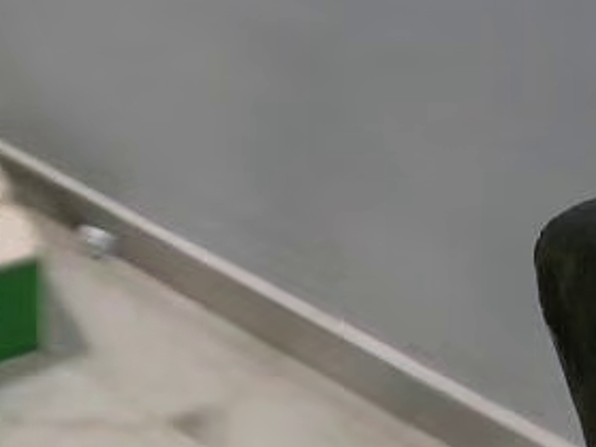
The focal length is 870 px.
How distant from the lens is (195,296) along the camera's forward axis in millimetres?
1142

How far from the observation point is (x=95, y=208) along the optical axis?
1.165 m

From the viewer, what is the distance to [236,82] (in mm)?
926

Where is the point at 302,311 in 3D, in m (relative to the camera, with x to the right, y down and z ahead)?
(0.004, 0.105, 1.054)

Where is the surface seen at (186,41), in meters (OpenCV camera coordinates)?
(-0.121, -0.197, 0.931)

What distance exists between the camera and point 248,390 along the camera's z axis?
3.463 ft

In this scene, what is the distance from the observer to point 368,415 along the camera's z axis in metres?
1.050

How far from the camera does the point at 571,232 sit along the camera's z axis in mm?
99

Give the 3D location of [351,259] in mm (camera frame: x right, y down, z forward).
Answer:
(58, 40, 980)

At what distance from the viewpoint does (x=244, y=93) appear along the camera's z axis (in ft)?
3.039

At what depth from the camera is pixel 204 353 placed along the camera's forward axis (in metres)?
1.088

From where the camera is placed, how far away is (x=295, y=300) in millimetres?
1061

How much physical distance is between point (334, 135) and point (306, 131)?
1.26 inches
